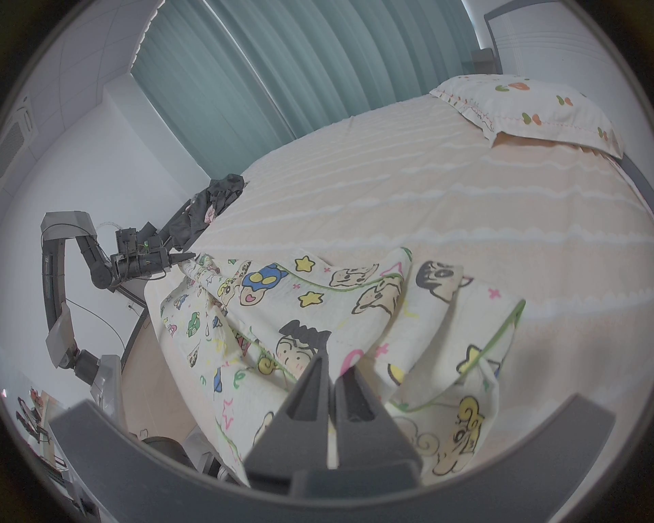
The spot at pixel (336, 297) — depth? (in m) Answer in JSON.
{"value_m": 0.144}
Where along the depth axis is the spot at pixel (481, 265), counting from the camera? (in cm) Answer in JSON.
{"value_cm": 12.3}
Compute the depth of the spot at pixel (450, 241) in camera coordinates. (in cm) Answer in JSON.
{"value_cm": 15.1}
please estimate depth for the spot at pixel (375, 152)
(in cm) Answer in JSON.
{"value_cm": 36.0}
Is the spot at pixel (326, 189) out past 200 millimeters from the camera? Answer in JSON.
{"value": true}
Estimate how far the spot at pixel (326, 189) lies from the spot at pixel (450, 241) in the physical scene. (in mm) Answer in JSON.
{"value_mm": 256}
